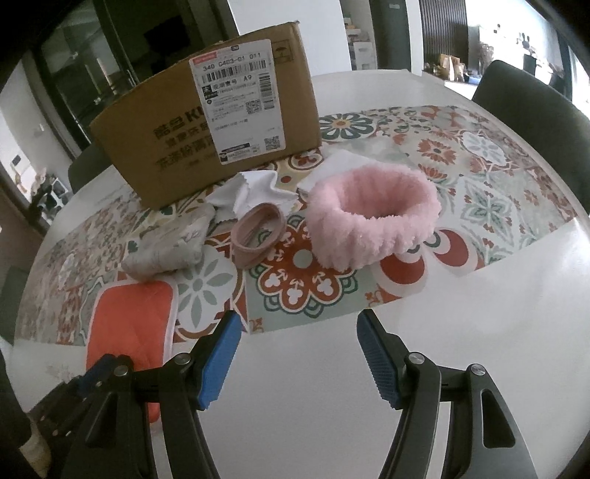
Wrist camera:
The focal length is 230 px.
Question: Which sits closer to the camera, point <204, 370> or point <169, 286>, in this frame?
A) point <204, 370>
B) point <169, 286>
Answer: A)

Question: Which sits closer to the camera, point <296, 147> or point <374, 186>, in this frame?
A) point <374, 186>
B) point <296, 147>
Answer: A)

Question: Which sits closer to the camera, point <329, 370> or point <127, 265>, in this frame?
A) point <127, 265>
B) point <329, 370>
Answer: B)

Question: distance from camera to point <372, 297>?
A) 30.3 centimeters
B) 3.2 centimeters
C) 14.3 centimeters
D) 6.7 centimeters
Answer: C)

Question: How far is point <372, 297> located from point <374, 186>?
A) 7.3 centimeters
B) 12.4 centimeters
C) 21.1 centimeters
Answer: A)

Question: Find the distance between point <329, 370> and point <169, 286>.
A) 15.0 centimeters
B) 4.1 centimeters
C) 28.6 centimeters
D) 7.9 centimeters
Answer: A)

